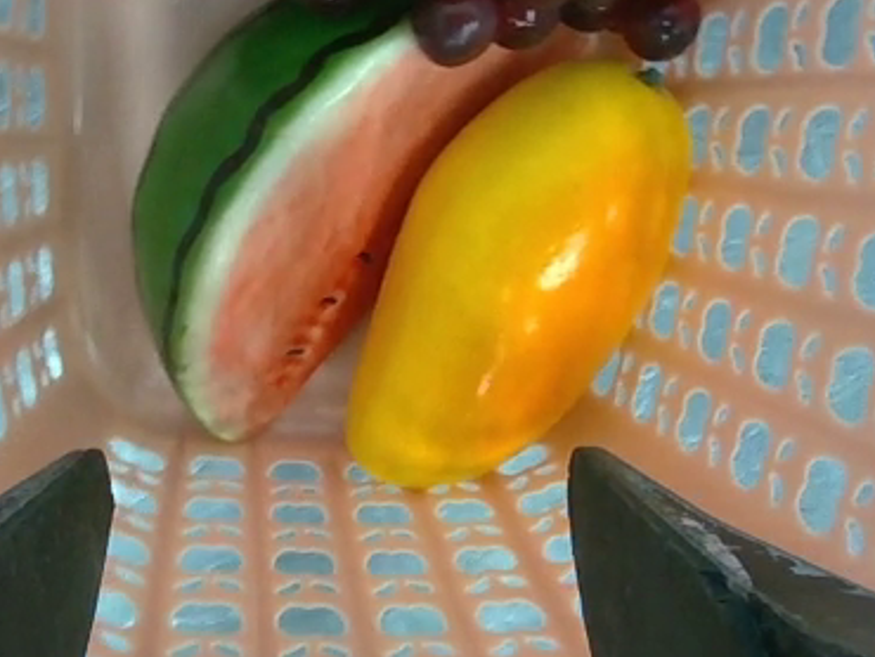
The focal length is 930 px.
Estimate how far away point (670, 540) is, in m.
0.10
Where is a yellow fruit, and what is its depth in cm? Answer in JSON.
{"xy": [535, 235], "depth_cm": 20.2}
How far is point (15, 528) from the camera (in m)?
0.11
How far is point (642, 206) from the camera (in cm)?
20.8
